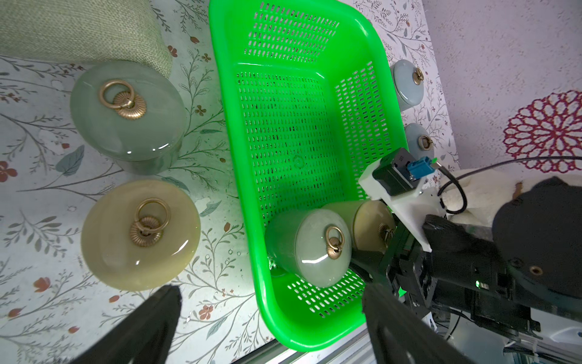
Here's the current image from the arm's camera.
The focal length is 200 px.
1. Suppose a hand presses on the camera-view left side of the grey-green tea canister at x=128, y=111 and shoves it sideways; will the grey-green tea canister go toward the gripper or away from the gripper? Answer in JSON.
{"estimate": "toward the gripper"}
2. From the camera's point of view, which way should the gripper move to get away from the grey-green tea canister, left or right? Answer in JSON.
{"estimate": "right"}
